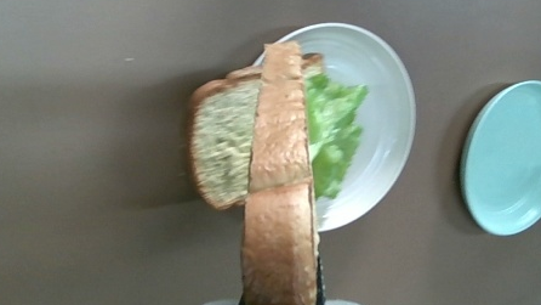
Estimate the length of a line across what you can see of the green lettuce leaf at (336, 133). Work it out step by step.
Physical size ≈ 10.4 cm
Edges: (336, 83), (336, 195)
Apparent size = 195 − 83 = 112 px
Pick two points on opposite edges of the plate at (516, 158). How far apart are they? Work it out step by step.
Physical size ≈ 19.7 cm
Edges: (499, 233), (533, 80)
Apparent size = √((533 − 499)² + (233 − 80)²) = 157 px
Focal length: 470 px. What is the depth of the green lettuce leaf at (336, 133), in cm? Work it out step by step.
Distance = focal length × physical size ÷ apparent size = 470 × 10.4 ÷ 112 = 43.6 cm
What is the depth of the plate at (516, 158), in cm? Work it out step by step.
Distance = focal length × physical size ÷ apparent size = 470 × 19.7 ÷ 157 = 59.0 cm
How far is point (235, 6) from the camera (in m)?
0.404
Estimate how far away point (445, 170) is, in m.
0.561
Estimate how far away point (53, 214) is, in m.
0.359
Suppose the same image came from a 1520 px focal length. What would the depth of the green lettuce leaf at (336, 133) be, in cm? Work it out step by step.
Distance = focal length × physical size ÷ apparent size = 1520 × 10.4 ÷ 112 = 141.1 cm
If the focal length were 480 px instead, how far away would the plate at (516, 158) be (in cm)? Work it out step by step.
Distance = focal length × physical size ÷ apparent size = 480 × 19.7 ÷ 157 = 60.2 cm
